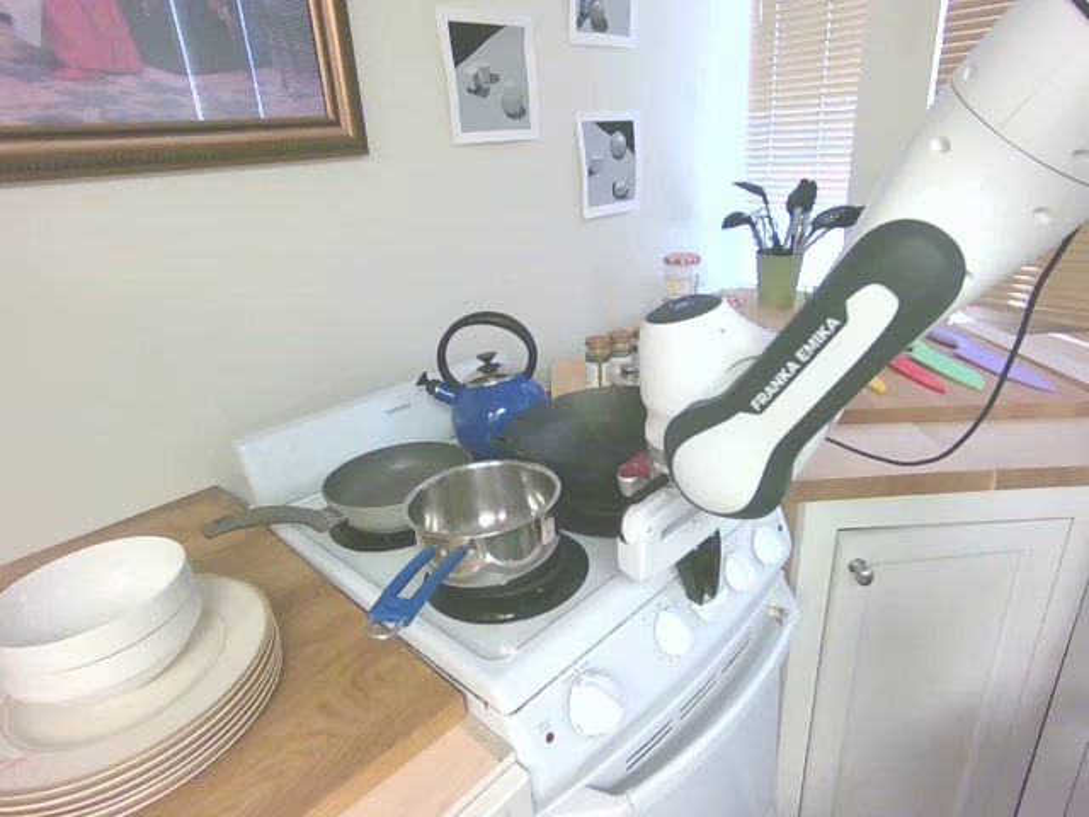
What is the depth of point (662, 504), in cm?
63.2
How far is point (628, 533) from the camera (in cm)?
62.8
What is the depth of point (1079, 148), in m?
0.330
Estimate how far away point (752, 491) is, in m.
0.476
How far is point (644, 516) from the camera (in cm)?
62.4
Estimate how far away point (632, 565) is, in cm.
64.4
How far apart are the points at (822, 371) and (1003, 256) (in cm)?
11.2
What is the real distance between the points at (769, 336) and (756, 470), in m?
0.143
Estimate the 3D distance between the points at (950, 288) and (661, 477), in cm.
32.1
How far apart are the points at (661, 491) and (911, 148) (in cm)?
35.5
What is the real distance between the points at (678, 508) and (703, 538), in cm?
6.9
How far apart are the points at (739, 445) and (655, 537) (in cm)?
19.2
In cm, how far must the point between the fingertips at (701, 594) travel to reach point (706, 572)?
4.3
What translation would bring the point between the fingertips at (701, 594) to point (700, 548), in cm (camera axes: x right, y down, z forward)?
-1.4, -6.2, -5.1
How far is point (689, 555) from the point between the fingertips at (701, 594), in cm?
8.5
